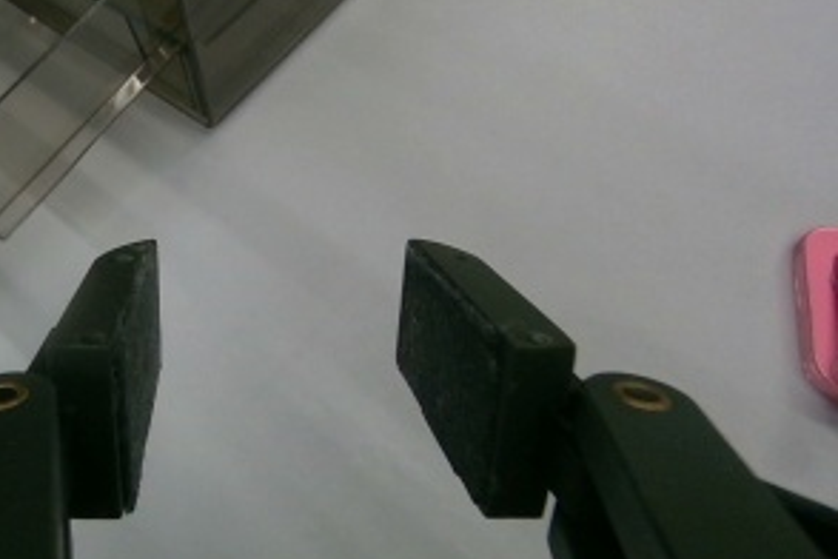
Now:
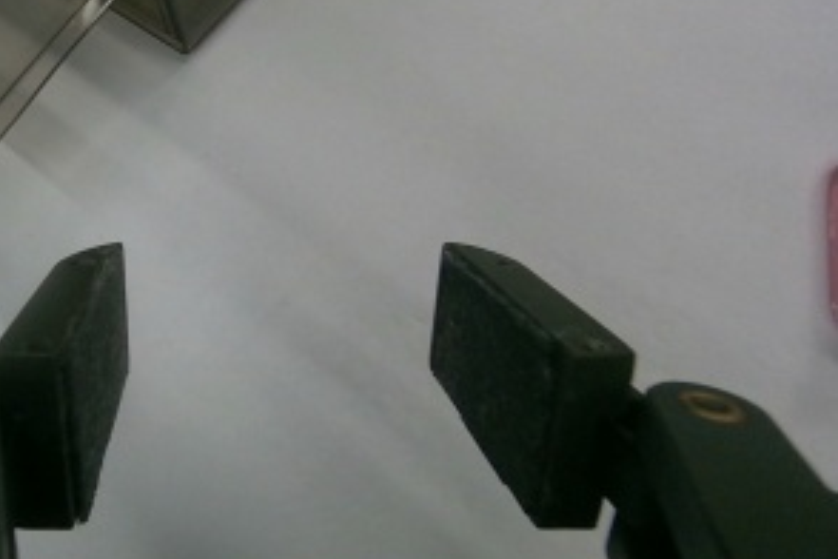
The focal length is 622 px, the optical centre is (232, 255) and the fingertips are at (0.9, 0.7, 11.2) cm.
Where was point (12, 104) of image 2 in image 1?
[54, 170]
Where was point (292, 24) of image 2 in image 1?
[306, 103]
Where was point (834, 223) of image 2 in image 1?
[800, 292]
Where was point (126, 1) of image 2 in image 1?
[161, 82]
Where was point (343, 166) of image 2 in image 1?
[351, 230]
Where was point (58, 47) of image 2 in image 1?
[98, 121]
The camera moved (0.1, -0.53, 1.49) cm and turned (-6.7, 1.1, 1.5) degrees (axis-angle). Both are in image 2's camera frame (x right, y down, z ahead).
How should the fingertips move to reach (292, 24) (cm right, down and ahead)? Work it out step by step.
In image 1: (306, 103)
Lens distortion: small
Corrected for the turn = (306, 103) rotated by (6.7, -1.1, -1.5) degrees = (291, 22)
Parallax in y = 22 - 24 = -2 px, too small to triangulate
Estimated depth ~ 18.7 cm
Right of the camera = (x - centre x) * depth / focal length = (292 - 232) * 18.7 / 622 = 1.8 cm
Down from the camera = (y - centre y) * depth / focal length = (24 - 255) * 18.7 / 622 = -6.9 cm
Offset = (right, down, depth) - fingertips = (1.8, -6.9, 18.7) - (0.9, 0.7, 11.2) = (0.9, -7.6, 7.5) cm
Is that point where the fingertips would close? no
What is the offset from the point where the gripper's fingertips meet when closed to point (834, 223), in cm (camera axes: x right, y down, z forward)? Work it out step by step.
In image 1: (800, 292)
Lens distortion: small
Corrected for the turn = (800, 292) rotated by (6.7, -1.1, -1.5) degrees = (779, 205)
Parallax in x = 779 - 834 = -55 px
Pixels from centre = 779 - 232 = 547 px
Depth = (focal length * move right - pixels from centre * move ahead) / parallax = (622 * 0.1 - 547 * 1.49) / (-55) = (62.2 - 815.03) / (-55) = -752.83 / (-55) = 13.7 cm
Right of the camera = (x - centre x) * depth / focal length = (834 - 232) * 13.7 / 622 = 13.3 cm
Down from the camera = (y - centre y) * depth / focal length = (223 - 255) * 13.7 / 622 = -0.7 cm
Offset = (right, down, depth) - fingertips = (13.3, -0.7, 13.7) - (0.9, 0.7, 11.2) = (12.4, -1.4, 2.5) cm
Is that point where the fingertips would close? no
